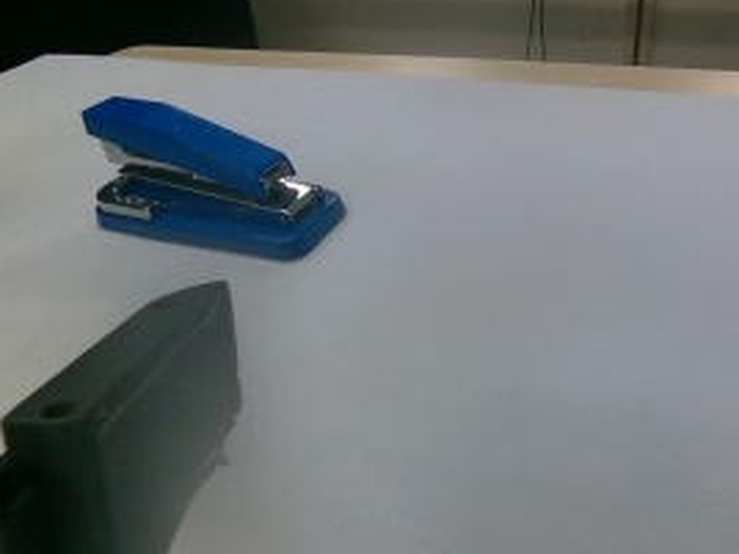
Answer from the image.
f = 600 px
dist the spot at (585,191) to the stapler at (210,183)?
roughly 184 mm
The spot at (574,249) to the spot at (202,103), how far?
roughly 324 mm
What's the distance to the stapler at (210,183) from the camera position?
roughly 303 mm
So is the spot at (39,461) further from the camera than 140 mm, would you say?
no
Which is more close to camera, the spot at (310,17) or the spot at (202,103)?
the spot at (202,103)
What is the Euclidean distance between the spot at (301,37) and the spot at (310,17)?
roughly 63 mm
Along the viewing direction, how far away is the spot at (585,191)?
roughly 286 mm
